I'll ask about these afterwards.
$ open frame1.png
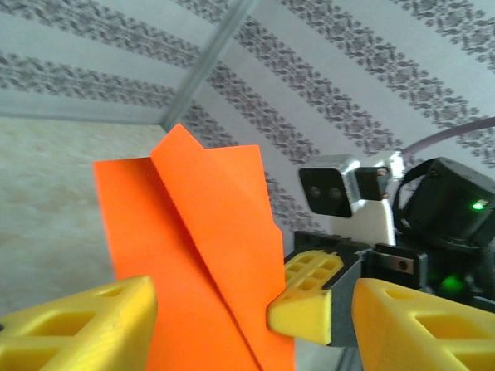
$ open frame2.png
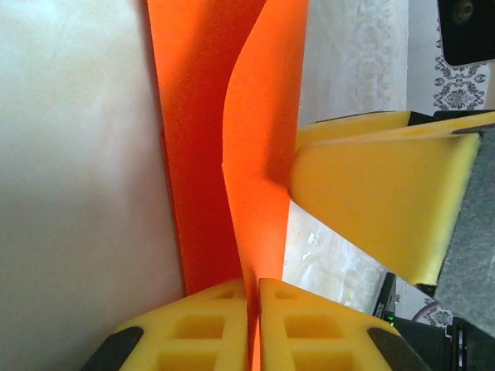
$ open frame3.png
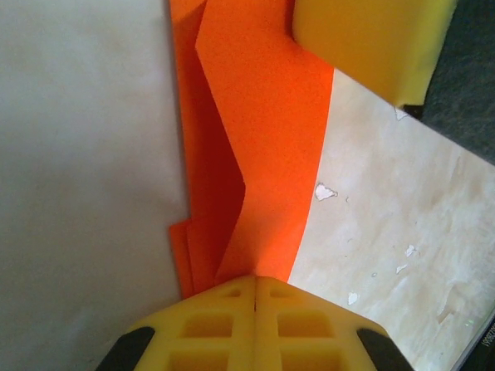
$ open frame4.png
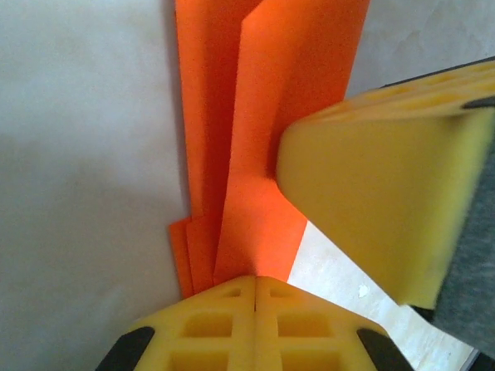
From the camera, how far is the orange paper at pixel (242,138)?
69 millimetres
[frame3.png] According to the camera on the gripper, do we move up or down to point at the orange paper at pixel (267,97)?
Up
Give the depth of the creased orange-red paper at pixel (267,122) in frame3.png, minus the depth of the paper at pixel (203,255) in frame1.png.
-83 millimetres
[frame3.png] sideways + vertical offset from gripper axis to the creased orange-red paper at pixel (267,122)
3 millimetres to the right, 47 millimetres up
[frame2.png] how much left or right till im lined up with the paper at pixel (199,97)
14 millimetres to the left
